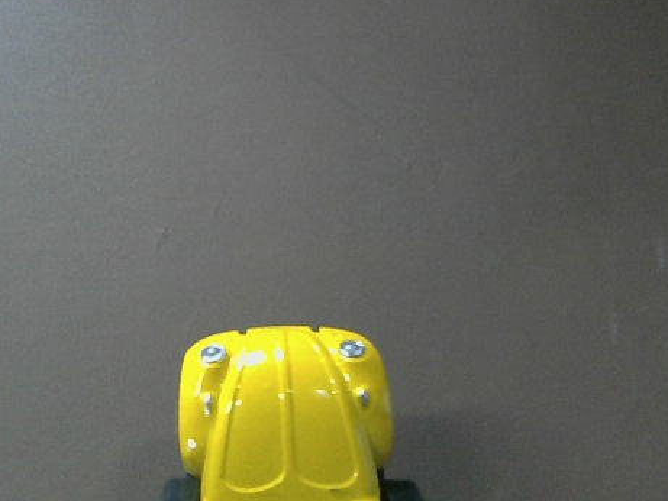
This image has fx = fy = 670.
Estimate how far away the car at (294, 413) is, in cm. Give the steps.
Real span ≈ 4.7 cm
Opposite edges: (178, 413), (391, 413)
Span in the image = 391 - 178 = 213 px
Depth = focal length * real span / span in the image = 670 * 4.7 / 213 = 14.8 cm
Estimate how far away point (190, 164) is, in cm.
24.4
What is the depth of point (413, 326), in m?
0.224
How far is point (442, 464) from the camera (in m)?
0.208
